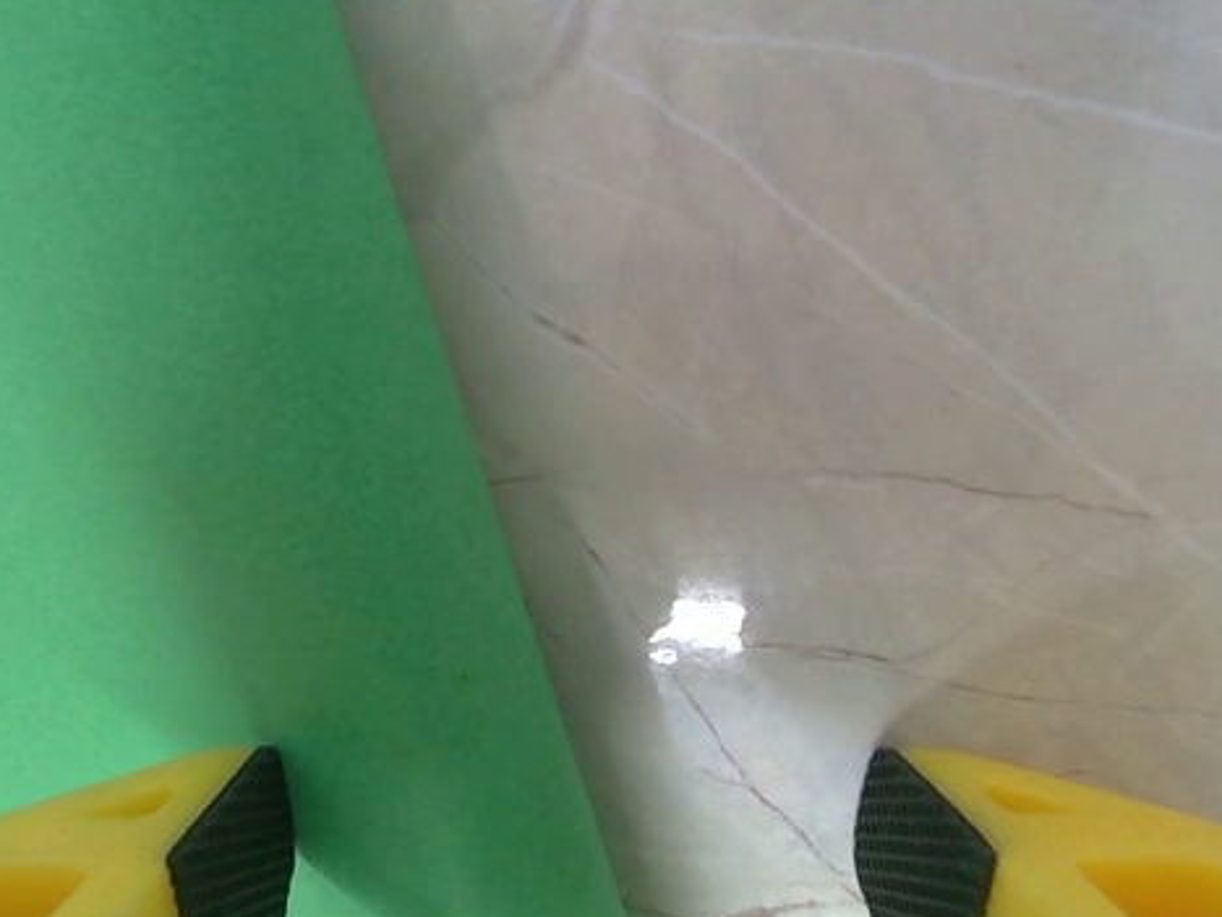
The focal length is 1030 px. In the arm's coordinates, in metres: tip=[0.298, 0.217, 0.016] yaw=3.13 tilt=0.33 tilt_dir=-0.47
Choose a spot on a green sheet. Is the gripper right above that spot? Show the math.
Green sheet: pixel (95, 382)
Where the gripper would land: (578, 798)
Offset right in the image ≈ -0.042 m
Offset up in the image ≈ 0.038 m
Image right, in the arm's axes = (cos(yaw), sin(yaw)) = (cos(3.13), sin(3.13)) = (-1.000, 0.012)
Image up, in the arm's axes = (-sin(yaw), cos(yaw)) = (-0.012, -1.000)
Move = offset right × image right + offset up × image up = -0.042 × (-1.000, 0.012) + 0.038 × (-0.012, -1.000) = (0.042, -0.039) m
New position = tip + move = (0.298, 0.217) + (0.042, -0.039) = (0.340, 0.178) m
Length of the move = √(0.042² + (-0.039)²) = 0.057 m
Lined up (within 0.02 m)? 0.057 ≥ 0.02, so no
